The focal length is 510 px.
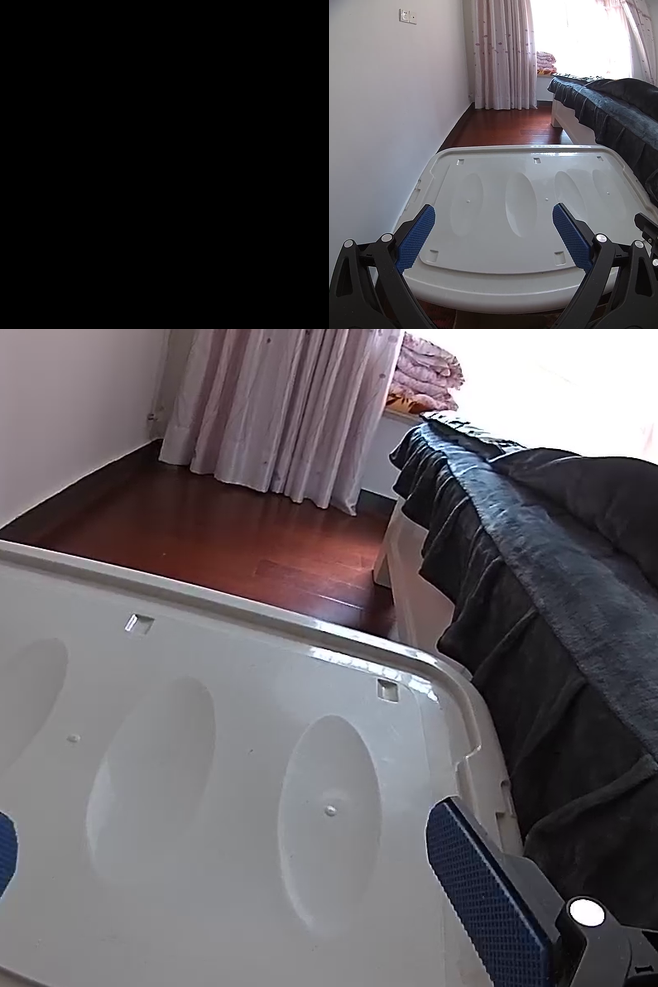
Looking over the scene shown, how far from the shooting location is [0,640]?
34.1cm

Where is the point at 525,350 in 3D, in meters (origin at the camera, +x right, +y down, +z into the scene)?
(0.964, -1.366, 1.895)

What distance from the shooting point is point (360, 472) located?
1.910m

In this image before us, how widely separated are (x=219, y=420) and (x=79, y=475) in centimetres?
66.3

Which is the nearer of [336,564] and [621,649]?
[621,649]

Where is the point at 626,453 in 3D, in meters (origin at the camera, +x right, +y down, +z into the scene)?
(1.615, -1.043, 2.198)

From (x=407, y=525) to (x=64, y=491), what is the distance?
944 millimetres

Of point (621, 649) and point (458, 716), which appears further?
point (458, 716)

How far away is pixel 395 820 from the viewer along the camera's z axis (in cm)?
33.2

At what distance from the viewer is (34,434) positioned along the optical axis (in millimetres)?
995

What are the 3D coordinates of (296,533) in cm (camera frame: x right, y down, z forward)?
(-10.0, -41.6, 167.2)

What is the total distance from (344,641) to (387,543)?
1073 mm

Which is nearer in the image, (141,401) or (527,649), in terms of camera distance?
(527,649)

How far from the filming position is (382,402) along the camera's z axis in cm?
175.9

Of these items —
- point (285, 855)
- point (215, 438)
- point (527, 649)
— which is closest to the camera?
point (285, 855)

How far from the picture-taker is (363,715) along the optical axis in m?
0.411

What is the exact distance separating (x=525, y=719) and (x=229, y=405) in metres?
1.736

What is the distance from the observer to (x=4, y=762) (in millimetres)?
260

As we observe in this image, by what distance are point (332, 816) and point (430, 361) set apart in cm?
202.6

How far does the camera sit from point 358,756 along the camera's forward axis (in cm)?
37.1

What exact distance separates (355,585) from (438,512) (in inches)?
25.23

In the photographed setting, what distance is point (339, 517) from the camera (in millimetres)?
1940

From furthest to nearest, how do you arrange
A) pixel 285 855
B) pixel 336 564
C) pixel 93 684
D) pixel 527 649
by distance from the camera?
pixel 336 564
pixel 527 649
pixel 93 684
pixel 285 855
